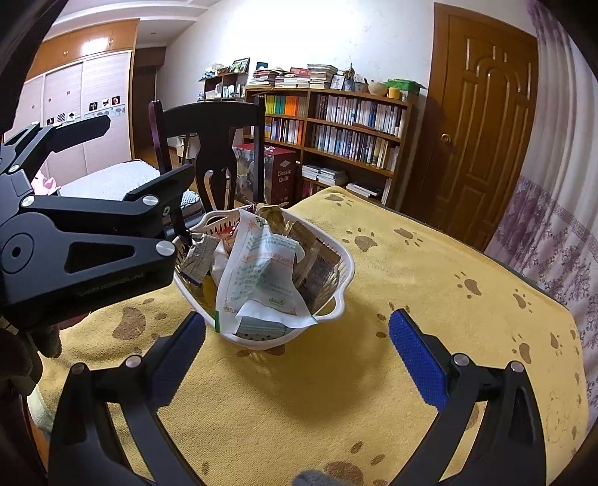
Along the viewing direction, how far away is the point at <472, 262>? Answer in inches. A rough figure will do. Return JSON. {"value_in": 15}
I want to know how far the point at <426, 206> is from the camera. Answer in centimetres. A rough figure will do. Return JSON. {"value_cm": 155}
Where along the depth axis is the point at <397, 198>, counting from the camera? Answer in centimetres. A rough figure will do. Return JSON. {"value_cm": 166}
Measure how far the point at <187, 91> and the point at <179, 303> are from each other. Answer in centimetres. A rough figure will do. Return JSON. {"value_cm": 418}
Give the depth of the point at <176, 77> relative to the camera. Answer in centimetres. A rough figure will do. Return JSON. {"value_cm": 300}
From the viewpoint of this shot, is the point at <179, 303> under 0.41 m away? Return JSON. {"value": true}
